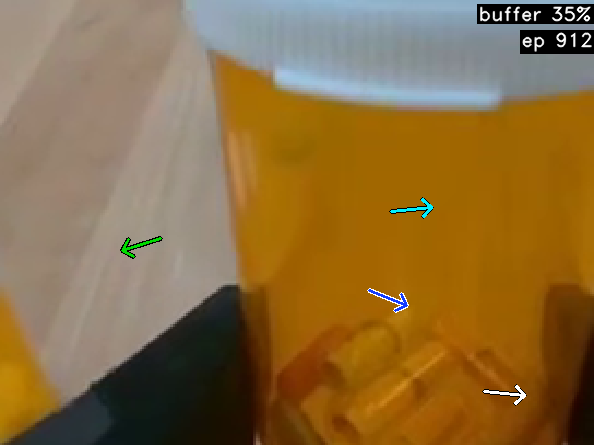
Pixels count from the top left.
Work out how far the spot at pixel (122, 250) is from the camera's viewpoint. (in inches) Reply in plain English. In this image, the depth of the spot at pixel (122, 250) is roughly 9.4 inches.
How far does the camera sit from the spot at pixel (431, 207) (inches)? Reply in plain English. Looking through the camera, the spot at pixel (431, 207) is about 2.6 inches away.
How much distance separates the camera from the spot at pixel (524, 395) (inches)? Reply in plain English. The depth of the spot at pixel (524, 395) is 3.2 inches.
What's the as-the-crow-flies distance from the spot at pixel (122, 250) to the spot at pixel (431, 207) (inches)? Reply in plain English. Straight-line distance, the spot at pixel (122, 250) to the spot at pixel (431, 207): 7.2 inches.
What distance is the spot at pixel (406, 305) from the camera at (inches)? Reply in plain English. Along the camera's viewing axis, the spot at pixel (406, 305) is 2.8 inches out.
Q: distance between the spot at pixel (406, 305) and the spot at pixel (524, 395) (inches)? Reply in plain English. The spot at pixel (406, 305) and the spot at pixel (524, 395) are 0.7 inches apart.
